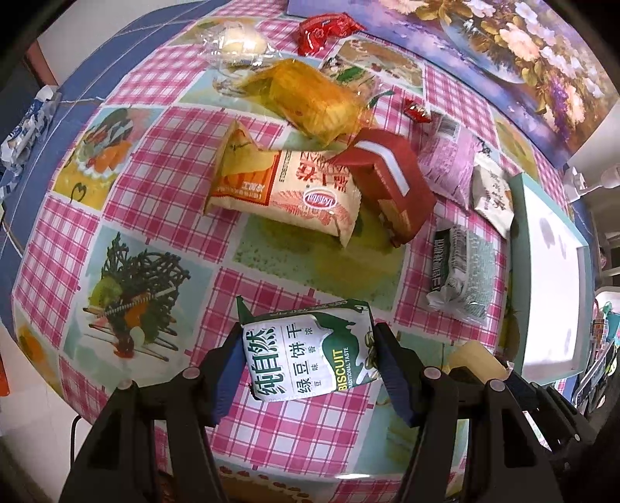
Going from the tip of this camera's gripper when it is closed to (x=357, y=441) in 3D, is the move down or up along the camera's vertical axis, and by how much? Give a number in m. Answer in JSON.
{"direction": "down", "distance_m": 0.087}

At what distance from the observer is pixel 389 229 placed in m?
0.161

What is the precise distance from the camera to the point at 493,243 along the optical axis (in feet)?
0.589

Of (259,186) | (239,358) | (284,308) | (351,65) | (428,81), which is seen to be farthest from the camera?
(428,81)

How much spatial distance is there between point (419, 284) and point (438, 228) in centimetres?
4.9

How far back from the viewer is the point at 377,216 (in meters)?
0.165

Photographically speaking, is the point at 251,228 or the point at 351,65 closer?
the point at 251,228

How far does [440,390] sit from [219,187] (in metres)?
0.142

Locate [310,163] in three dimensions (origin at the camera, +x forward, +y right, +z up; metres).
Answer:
(0.124, 0.001, 0.057)

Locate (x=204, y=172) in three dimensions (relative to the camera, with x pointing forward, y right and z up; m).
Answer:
(0.155, -0.078, 0.069)

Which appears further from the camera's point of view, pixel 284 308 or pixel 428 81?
pixel 428 81

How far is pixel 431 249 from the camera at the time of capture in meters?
0.168

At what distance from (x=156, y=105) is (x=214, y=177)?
14.9 centimetres

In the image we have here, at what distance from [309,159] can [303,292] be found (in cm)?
8.1

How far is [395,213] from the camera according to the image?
0.137 meters

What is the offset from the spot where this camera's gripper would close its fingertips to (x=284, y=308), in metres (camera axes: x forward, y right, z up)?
(0.016, -0.015, 0.008)

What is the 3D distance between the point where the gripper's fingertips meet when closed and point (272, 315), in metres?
0.034

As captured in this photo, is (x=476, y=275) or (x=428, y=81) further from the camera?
(x=428, y=81)

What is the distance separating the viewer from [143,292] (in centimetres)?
13.5

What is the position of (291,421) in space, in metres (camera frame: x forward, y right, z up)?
(0.129, -0.011, -0.100)

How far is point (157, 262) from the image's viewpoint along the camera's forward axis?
0.140m

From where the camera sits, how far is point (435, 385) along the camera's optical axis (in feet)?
0.215

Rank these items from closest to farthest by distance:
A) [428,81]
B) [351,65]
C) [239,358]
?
[239,358], [351,65], [428,81]

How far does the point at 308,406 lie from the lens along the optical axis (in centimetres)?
13.4

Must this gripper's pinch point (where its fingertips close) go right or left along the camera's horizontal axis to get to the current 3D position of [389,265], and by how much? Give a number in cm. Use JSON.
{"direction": "right", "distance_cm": 5.7}

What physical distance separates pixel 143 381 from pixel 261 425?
0.088 metres

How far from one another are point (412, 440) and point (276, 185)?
204mm
